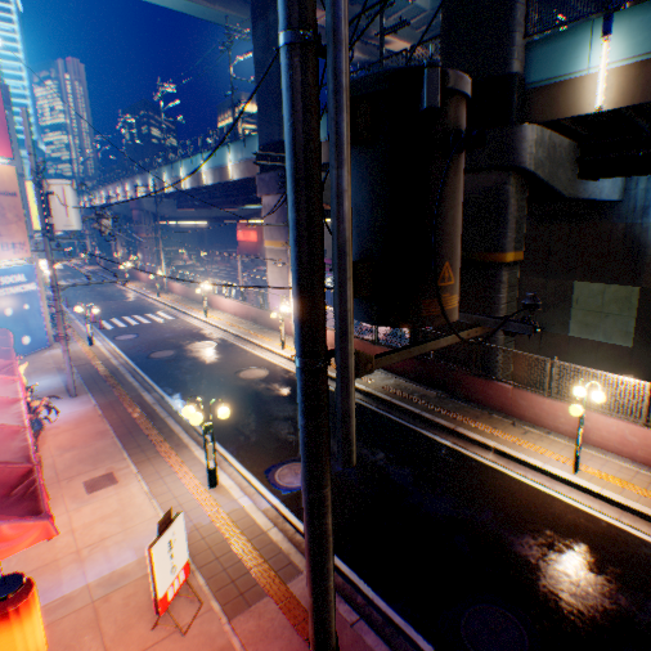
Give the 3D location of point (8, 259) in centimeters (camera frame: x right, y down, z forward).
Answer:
(-1471, -315, 2030)

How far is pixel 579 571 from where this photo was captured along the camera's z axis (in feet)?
24.9

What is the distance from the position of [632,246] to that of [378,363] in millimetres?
21404

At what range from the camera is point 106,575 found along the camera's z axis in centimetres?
807

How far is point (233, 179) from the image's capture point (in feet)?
101

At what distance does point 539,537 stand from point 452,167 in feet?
28.9

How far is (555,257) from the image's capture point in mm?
21421

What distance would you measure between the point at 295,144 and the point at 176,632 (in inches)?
305

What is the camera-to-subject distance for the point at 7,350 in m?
10.3

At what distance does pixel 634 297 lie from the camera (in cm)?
1875

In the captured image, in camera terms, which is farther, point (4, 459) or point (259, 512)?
point (259, 512)

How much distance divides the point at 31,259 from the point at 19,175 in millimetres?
4049

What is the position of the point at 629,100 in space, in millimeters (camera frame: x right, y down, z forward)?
(8571, -6321, 10752)

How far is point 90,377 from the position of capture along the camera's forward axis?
59.9 feet

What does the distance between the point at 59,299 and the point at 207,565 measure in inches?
455

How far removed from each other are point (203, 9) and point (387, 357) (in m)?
40.8

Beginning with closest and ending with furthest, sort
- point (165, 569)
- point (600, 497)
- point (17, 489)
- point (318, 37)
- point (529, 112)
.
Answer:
point (318, 37) < point (17, 489) < point (165, 569) < point (600, 497) < point (529, 112)

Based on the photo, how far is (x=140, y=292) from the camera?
132 ft

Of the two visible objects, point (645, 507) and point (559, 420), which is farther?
point (559, 420)

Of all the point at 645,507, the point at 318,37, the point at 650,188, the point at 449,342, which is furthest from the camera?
the point at 650,188

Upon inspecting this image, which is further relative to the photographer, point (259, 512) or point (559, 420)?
point (559, 420)

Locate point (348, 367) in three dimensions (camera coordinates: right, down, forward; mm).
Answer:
(150, 258, 2587)

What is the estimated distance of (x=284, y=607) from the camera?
23.4 feet
